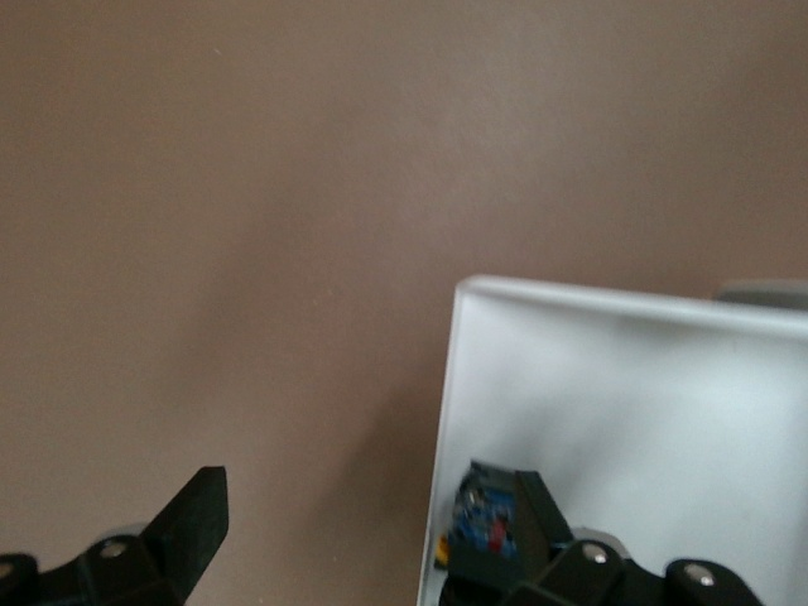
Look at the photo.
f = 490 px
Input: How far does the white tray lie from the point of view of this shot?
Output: 219 mm.
